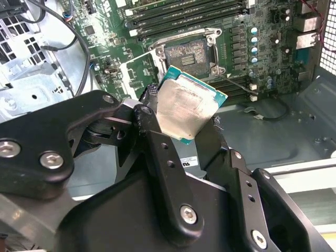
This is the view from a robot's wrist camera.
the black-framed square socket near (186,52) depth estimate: 29 cm
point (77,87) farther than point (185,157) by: 7 cm
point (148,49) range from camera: 29 cm
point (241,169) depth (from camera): 11 cm
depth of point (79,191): 26 cm
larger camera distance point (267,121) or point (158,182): point (267,121)
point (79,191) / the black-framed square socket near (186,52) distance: 23 cm
